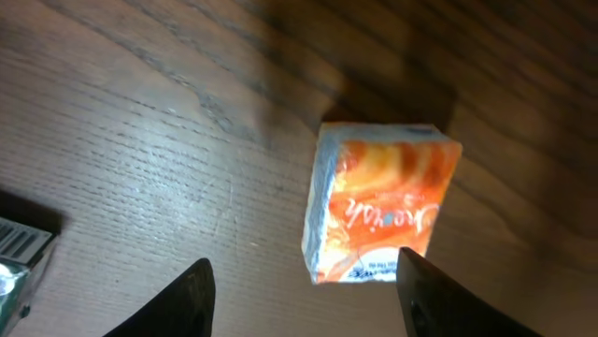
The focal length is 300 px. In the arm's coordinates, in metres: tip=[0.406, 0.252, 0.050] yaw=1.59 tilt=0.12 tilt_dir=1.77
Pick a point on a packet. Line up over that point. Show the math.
Packet: at (385, 165)
Going straight down, the gripper lands at: (282, 191)
Offset right in the image ≈ 0.035 m
Offset up in the image ≈ 0.028 m
Image right, in the arm's axes = (cos(yaw), sin(yaw)) = (cos(1.59), sin(1.59)) = (-0.019, 1.000)
Image up, in the arm's axes = (-sin(yaw), cos(yaw)) = (-1.000, -0.019)
Move = offset right · image right + offset up · image up = 0.035 · (-0.019, 1.000) + 0.028 · (-1.000, -0.019) = (-0.029, 0.034) m
Target = tip + move = (0.406, 0.252) + (-0.029, 0.034) = (0.377, 0.286) m
Length of the move = √((-0.029)² + 0.034²) = 0.045 m
Lined up before the move (within 0.02 m)? 0.045 ≥ 0.02, so no
